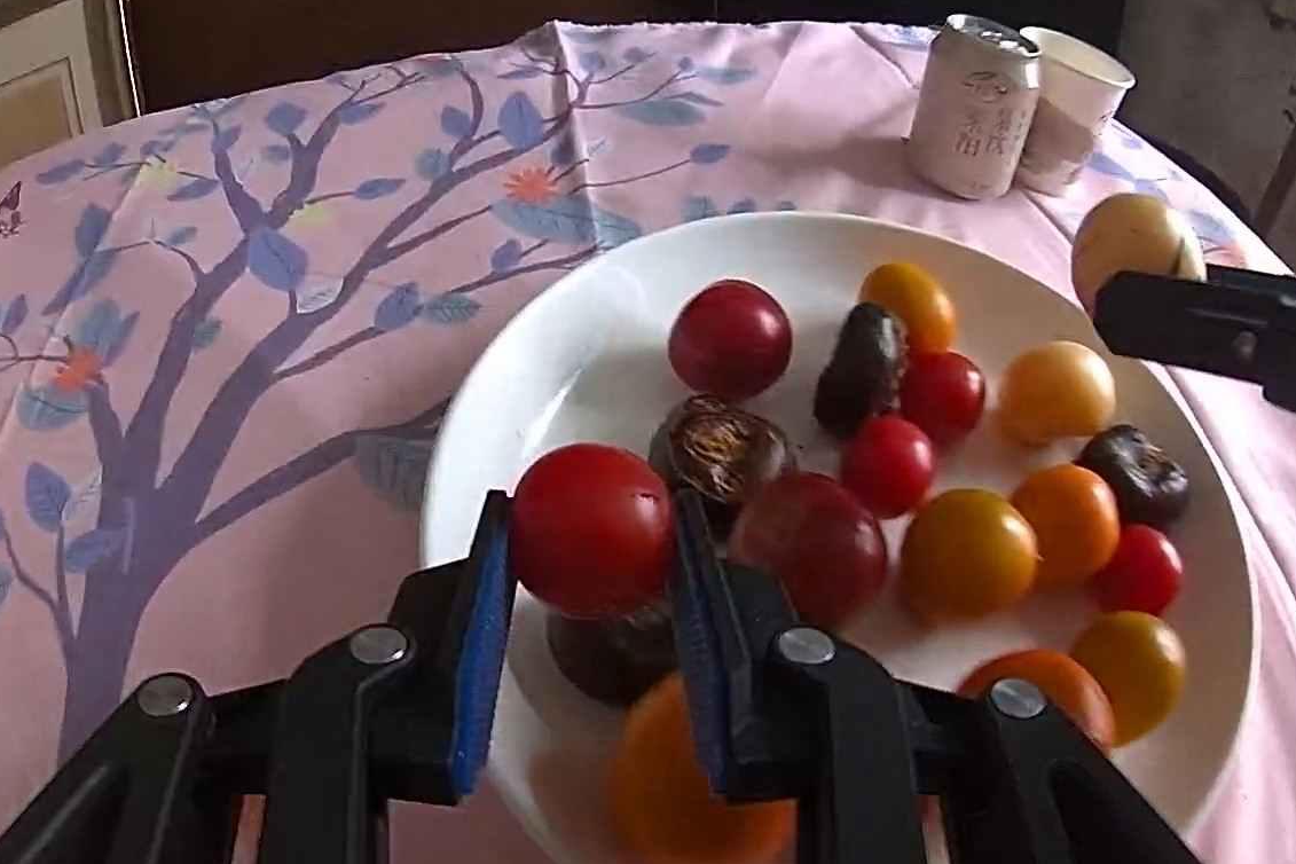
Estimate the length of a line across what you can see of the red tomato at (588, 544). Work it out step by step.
Physical size: about 2.9 cm
Edges: (583, 618), (597, 444)
Apparent size = sqrt((597 - 583)^2 + (618 - 444)^2) = 175 px
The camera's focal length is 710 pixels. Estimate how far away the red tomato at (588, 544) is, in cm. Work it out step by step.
Depth = focal length * physical size / apparent size = 710 * 2.9 / 175 = 11.8 cm
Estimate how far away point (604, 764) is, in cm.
13.7
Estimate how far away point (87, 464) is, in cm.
20.9
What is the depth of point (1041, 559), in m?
0.158
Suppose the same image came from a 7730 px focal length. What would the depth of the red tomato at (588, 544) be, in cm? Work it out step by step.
Depth = focal length * physical size / apparent size = 7730 * 2.9 / 175 = 128.1 cm
